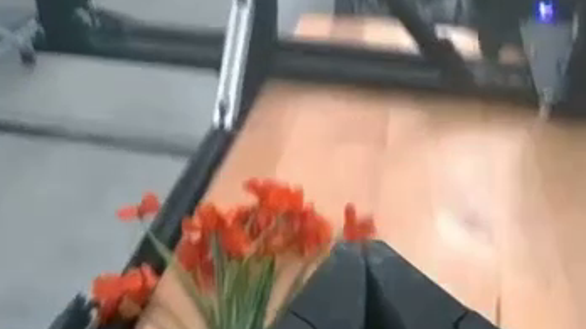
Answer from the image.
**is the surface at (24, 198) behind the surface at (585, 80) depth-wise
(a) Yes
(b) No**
a

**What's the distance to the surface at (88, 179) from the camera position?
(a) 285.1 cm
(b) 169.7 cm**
b

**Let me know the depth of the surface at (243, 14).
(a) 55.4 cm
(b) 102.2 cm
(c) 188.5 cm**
a

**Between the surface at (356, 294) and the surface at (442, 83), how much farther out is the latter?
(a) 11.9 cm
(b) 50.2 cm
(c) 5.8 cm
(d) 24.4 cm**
b

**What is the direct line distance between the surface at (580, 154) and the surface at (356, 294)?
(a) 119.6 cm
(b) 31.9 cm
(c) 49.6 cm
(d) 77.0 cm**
c

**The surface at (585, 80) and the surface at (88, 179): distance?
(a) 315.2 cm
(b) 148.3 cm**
b

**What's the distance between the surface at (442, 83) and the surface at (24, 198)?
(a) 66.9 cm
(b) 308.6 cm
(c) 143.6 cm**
c

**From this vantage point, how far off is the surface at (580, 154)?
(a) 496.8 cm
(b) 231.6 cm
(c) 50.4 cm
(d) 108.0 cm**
c

